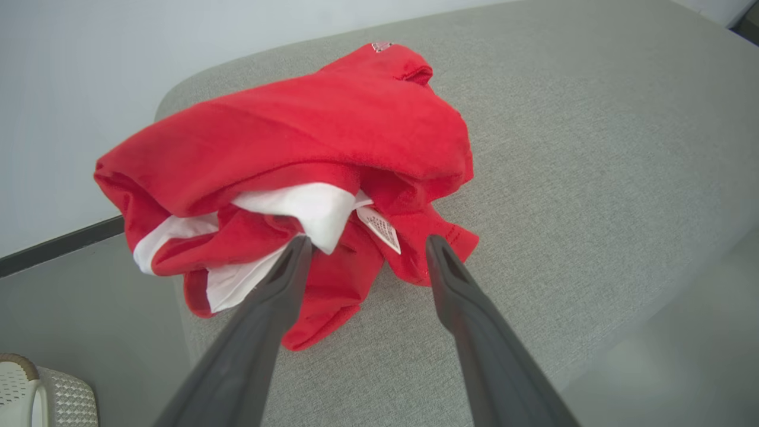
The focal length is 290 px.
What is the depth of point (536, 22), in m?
0.39
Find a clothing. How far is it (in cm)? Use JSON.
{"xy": [308, 125], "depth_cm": 12.4}
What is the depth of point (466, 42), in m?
0.35
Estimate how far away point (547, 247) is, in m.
0.23
